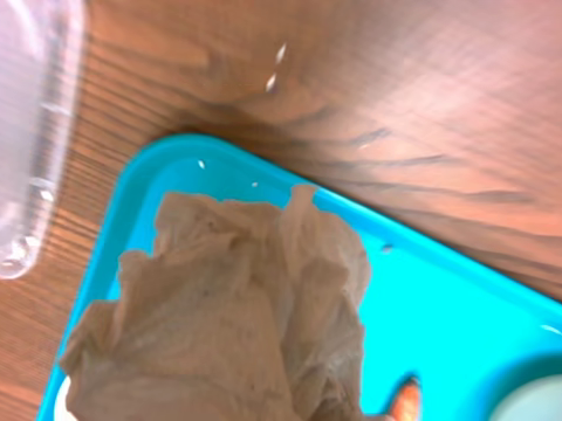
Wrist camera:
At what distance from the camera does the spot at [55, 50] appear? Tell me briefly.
The scene depth at the spot at [55, 50] is 0.196m.
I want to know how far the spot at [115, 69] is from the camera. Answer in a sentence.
The spot at [115, 69] has a depth from the camera of 0.199m.
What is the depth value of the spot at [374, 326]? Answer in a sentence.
In this image, the depth of the spot at [374, 326] is roughly 0.237m.
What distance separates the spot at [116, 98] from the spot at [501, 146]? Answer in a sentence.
In the real scene, the spot at [116, 98] and the spot at [501, 146] are separated by 0.205m, point to point.
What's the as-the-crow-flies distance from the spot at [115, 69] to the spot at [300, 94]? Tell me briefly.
The spot at [115, 69] and the spot at [300, 94] are 0.100m apart.
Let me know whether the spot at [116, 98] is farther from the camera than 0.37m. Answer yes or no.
no
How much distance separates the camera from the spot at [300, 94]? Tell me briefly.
From the lens, the spot at [300, 94] is about 0.198m away.
